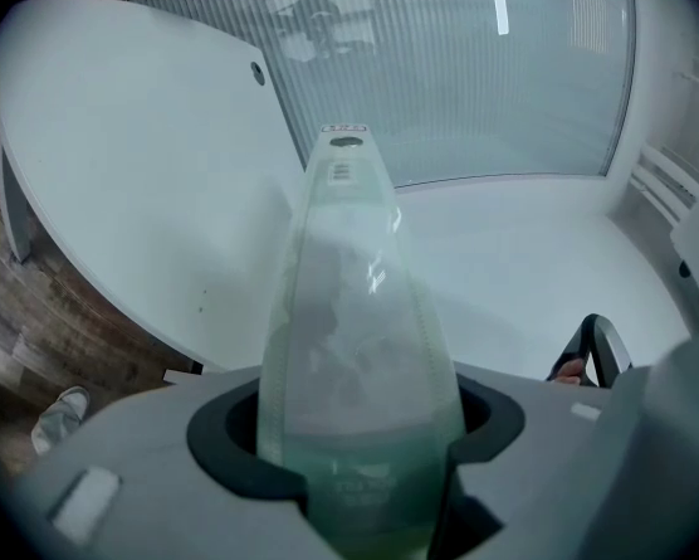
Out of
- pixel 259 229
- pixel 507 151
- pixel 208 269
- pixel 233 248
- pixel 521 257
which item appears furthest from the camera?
pixel 521 257

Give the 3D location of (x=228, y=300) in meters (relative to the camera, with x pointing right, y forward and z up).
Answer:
(-0.214, 0.309, -0.037)

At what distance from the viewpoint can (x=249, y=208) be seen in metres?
0.350

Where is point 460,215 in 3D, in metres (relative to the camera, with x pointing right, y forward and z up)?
(0.464, 0.689, 0.270)

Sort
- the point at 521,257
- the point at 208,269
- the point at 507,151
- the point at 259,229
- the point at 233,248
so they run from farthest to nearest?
the point at 521,257 → the point at 507,151 → the point at 259,229 → the point at 233,248 → the point at 208,269

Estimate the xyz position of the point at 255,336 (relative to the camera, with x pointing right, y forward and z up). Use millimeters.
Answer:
(-194, 369, -117)

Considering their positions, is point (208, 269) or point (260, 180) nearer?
point (208, 269)

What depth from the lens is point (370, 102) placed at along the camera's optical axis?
0.418m

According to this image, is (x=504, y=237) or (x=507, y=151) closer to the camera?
(x=507, y=151)

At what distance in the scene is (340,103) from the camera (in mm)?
422

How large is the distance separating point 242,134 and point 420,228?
0.669 meters

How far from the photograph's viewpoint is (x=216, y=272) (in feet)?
0.935

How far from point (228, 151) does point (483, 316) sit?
81.5cm

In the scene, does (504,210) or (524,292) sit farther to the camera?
(504,210)

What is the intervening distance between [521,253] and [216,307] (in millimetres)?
990

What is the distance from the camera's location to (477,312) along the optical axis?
57.0cm

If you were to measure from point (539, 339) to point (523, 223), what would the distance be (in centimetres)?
51.4

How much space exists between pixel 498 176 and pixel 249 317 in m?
0.959

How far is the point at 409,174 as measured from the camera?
598mm

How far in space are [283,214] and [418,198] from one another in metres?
0.500

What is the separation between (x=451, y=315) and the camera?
594 mm

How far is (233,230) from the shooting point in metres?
0.313

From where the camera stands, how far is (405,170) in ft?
1.926
